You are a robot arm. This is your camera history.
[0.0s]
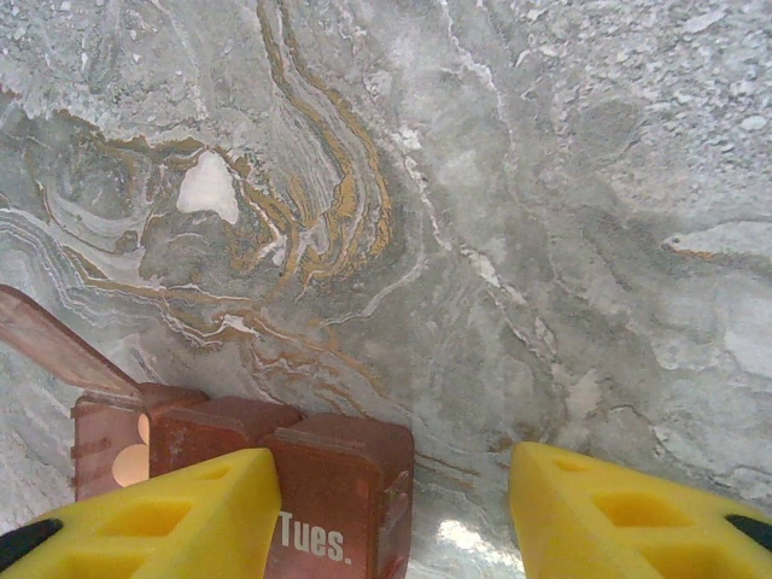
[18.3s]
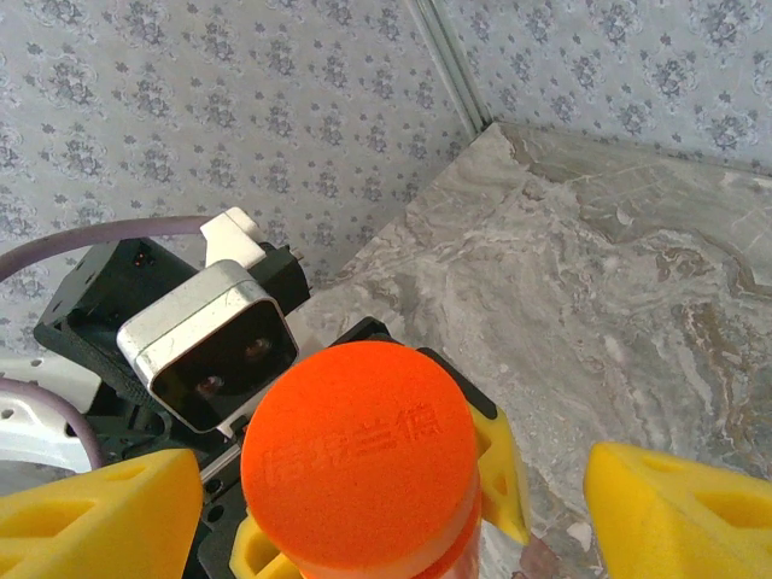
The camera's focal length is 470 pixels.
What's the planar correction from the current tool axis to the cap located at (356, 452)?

0.7 cm to the left / 0.5 cm up

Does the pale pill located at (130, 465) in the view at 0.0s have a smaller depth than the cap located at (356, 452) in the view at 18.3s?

no

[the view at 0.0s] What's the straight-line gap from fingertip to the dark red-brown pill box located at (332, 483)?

~1.2 cm

